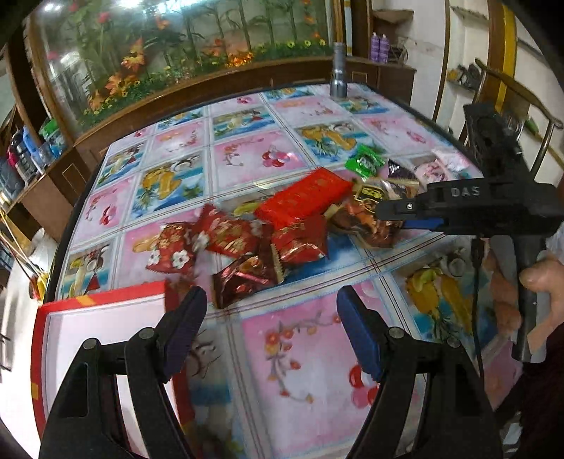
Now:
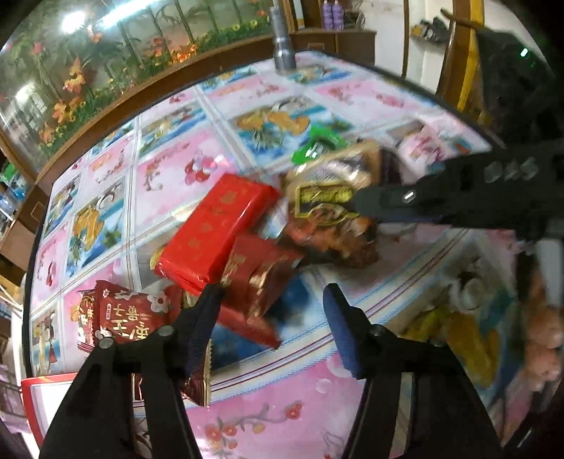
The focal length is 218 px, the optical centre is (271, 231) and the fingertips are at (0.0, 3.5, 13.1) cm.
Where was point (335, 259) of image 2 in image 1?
[367, 231]
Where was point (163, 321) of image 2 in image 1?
[257, 242]
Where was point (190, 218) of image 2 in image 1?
[287, 188]
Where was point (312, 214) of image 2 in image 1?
[363, 201]
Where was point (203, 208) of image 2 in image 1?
[299, 184]
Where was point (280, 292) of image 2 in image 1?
[333, 241]
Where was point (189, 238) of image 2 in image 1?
[287, 199]
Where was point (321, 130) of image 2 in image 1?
[365, 150]
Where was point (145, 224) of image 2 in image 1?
[228, 187]
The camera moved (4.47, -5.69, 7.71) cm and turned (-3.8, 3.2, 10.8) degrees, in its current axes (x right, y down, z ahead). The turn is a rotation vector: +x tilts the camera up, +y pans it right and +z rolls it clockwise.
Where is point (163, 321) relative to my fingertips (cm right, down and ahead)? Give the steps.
Same point in image 1: (257, 242)
Lens distortion: too large to triangulate
Depth by eye ≈ 12.6 cm
Right of the camera ≈ -7.4 cm
Down from the camera ≈ 6.1 cm
Offset = (right, down, depth) - fingertips = (-7.4, 6.1, 12.6) - (0.0, 3.5, 13.1) = (-7.4, 2.6, -0.5) cm
Between the fingers? no
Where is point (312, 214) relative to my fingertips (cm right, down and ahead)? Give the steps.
Same point in image 1: (363, 201)
Lens distortion: too large to triangulate
Depth by eye ≈ 12.9 cm
Right of the camera = (x - centre x) × depth / focal length = (312 - 271) × 12.9 / 218 = 2.4 cm
Down from the camera = (y - centre y) × depth / focal length = (214 - 231) × 12.9 / 218 = -1.0 cm
Offset = (right, down, depth) - fingertips = (2.4, -1.0, 12.9) - (0.0, 3.5, 13.1) = (2.4, -4.5, -0.2) cm
Between the fingers? no
